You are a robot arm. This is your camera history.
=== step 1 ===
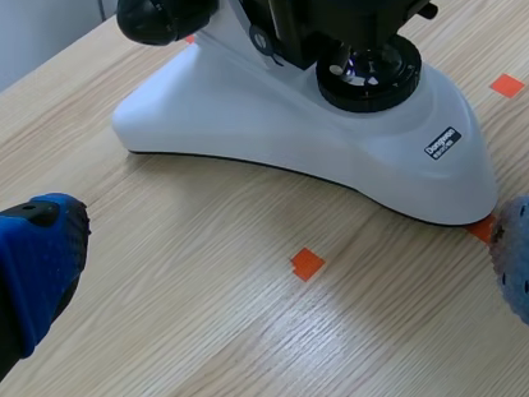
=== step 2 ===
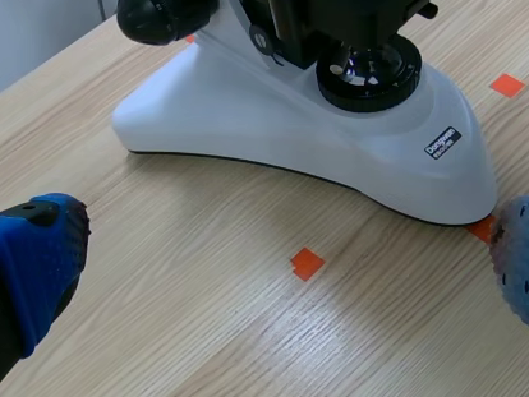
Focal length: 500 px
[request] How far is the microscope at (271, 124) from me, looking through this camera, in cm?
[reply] around 34.8 centimetres
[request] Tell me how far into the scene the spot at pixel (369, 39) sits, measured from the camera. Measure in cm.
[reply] around 21.0 centimetres
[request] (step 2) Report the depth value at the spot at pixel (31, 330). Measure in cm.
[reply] around 9.4 centimetres
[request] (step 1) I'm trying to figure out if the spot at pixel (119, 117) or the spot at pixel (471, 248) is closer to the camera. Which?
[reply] the spot at pixel (471, 248)
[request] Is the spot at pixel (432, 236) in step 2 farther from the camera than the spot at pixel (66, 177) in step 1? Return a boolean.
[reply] false
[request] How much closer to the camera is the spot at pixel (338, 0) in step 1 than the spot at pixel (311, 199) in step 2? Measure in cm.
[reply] 16.3 centimetres
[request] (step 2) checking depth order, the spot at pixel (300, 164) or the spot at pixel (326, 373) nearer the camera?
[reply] the spot at pixel (326, 373)
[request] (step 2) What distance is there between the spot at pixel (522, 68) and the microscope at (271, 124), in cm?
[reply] around 21.4 centimetres
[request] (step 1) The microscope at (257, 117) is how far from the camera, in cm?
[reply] around 35.3 centimetres
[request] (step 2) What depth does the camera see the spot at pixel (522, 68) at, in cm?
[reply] around 40.6 centimetres
